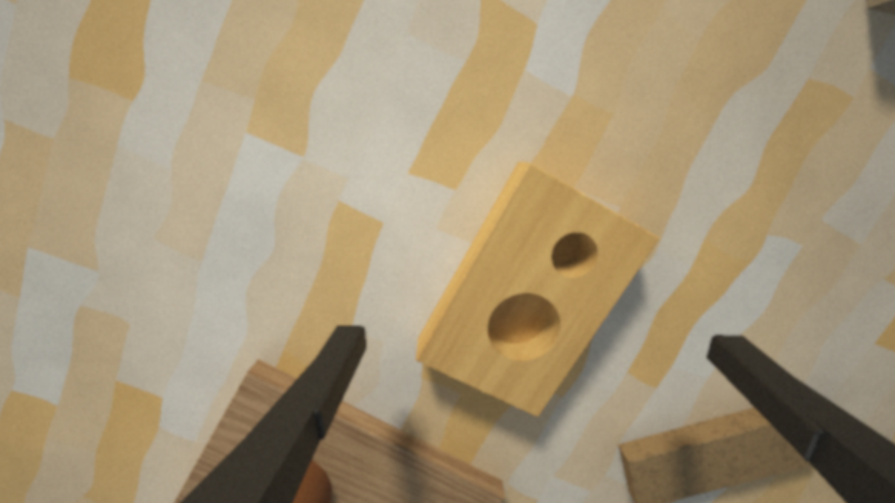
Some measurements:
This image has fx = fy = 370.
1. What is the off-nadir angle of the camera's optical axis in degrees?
Roughly 14°.
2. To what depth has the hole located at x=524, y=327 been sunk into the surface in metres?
Roughly 0.013 m.
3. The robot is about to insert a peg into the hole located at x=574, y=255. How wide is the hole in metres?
Roughly 0.017 m.
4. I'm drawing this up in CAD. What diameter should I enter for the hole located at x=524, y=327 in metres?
Roughly 0.028 m.
